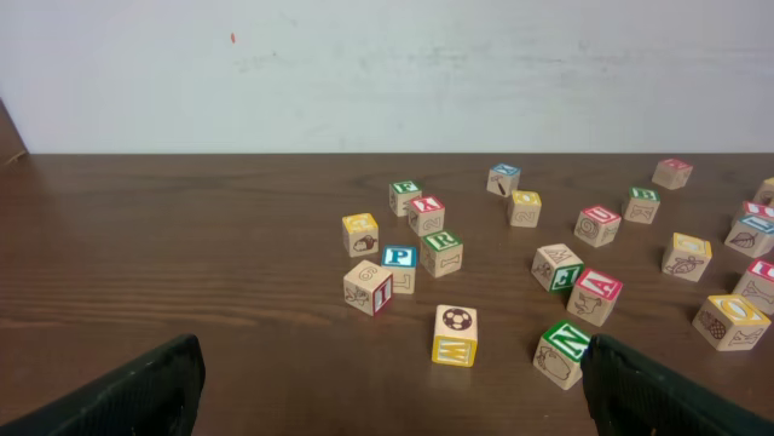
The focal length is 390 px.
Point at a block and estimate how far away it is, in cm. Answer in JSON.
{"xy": [732, 325], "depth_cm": 28.7}
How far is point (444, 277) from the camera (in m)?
0.37
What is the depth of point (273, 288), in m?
0.35
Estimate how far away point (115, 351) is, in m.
0.29
